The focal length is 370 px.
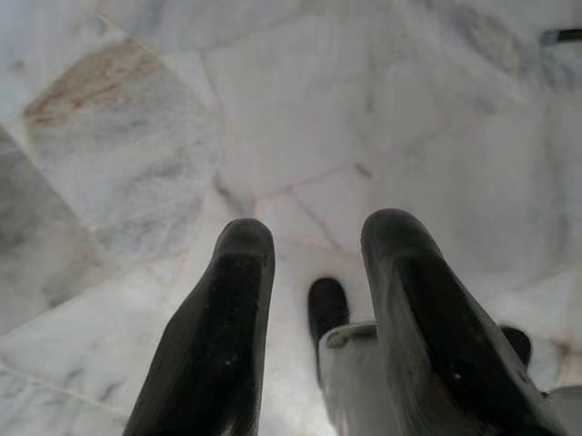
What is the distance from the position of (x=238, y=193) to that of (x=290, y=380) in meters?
0.340

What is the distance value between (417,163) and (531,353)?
1.259ft

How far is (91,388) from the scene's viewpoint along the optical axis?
646 millimetres

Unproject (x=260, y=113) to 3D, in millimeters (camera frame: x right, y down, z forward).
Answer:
(-67, -200, 690)

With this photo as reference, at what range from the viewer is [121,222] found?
67.4 centimetres

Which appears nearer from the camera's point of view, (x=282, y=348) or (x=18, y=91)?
(x=282, y=348)

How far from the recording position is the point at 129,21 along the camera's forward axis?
72.2 cm

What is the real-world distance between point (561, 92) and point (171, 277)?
2.630 feet

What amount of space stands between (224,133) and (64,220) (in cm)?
33.8

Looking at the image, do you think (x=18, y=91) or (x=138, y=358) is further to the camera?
(x=18, y=91)

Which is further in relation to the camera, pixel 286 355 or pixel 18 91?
pixel 18 91

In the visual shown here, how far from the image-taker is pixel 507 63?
0.700m

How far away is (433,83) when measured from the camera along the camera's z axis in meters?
0.693

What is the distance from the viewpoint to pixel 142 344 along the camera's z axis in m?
0.651

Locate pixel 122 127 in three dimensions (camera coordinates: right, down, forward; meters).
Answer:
(-0.330, -0.177, 0.695)

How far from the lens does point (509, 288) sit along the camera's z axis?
0.652 m

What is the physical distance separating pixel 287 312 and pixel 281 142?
0.308m

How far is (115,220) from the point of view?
67.5 cm

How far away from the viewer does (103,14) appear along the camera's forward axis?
2.387 feet

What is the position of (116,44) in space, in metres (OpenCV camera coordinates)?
(-0.353, -0.346, 0.717)

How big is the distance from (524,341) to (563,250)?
0.178 meters
